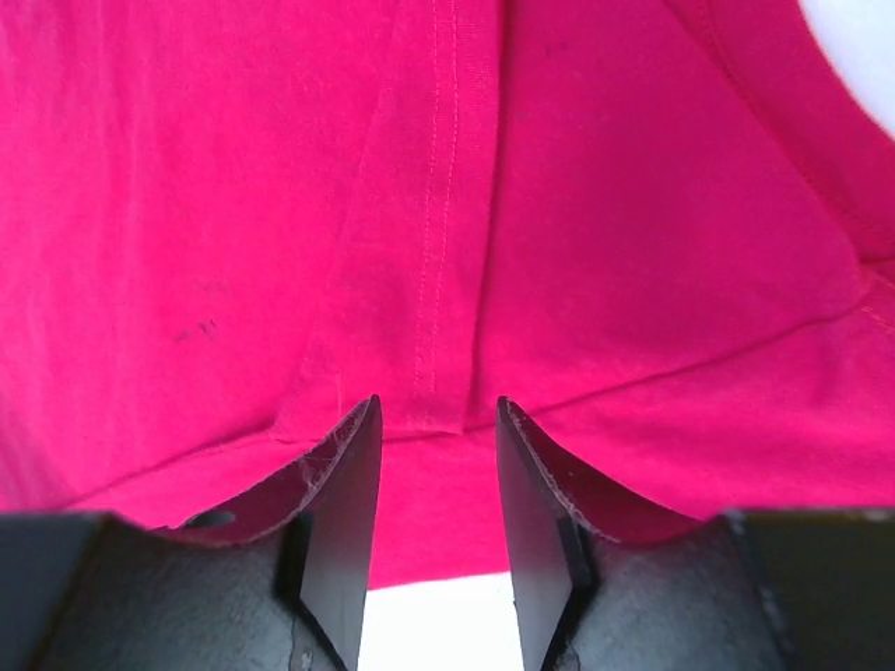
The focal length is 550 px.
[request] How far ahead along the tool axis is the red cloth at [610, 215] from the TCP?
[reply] 47 mm
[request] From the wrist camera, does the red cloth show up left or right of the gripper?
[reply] Right
